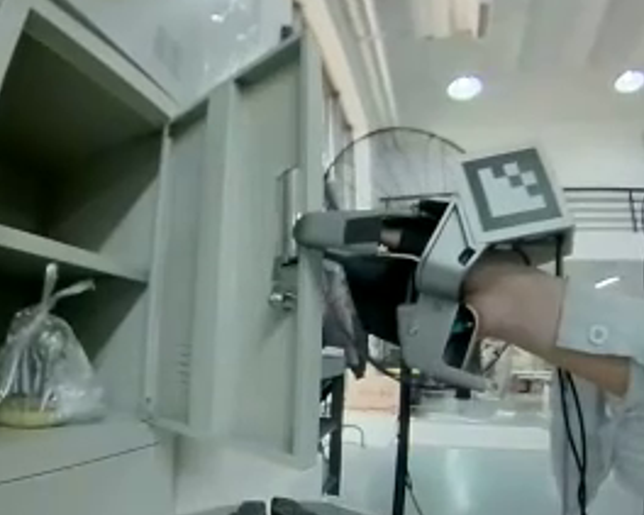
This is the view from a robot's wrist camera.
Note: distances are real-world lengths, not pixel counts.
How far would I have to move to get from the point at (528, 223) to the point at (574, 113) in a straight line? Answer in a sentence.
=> The straight-line distance between the point at (528, 223) and the point at (574, 113) is 21.2 ft.
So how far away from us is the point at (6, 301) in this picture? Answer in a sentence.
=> The z-distance from the camera to the point at (6, 301) is 1.7 ft.
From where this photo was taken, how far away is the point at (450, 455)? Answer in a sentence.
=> Seen from the camera, the point at (450, 455) lies at a depth of 8.4 ft.
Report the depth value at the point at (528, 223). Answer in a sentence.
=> Looking through the camera, the point at (528, 223) is about 0.7 ft away.
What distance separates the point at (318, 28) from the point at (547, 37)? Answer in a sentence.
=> Measured in 3D, the distance from the point at (318, 28) to the point at (547, 37) is 10.0 ft.
